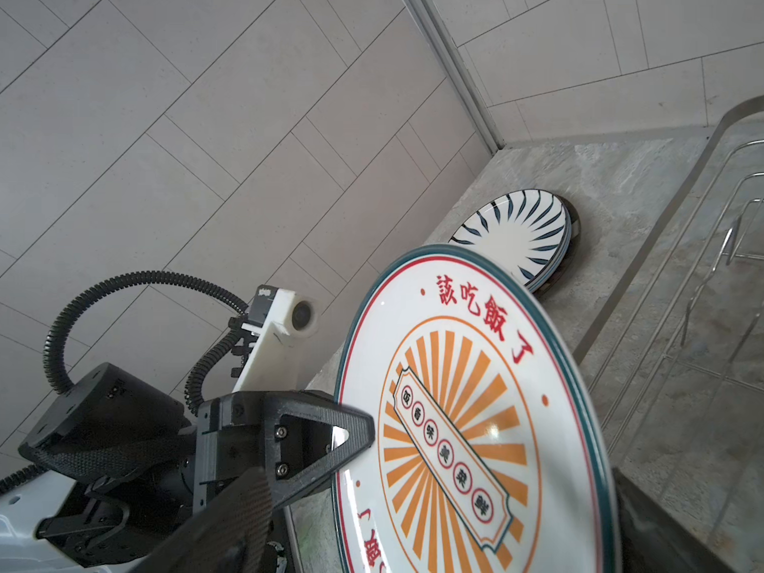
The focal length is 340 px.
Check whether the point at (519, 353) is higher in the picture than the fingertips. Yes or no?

Yes.

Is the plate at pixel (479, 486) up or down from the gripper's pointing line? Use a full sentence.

For pointing at the plate at pixel (479, 486), the required vertical shift in gripper coordinates is down.

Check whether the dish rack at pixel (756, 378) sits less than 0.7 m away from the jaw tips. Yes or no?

Yes

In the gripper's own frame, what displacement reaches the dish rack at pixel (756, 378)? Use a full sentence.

Using the gripper's own axes, the move from the fingertips to the dish rack at pixel (756, 378) is 0.261 m to the right, 0.082 m down and 0.142 m forward.

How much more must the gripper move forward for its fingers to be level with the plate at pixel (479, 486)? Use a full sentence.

The forward distance from the fingertips along the tool axis to the plate at pixel (479, 486) is 0.024 m.

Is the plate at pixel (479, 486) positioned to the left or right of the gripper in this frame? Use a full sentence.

The plate at pixel (479, 486) is positioned to the gripper's right.

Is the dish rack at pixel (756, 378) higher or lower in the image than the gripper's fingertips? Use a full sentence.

The dish rack at pixel (756, 378) is higher in the image.

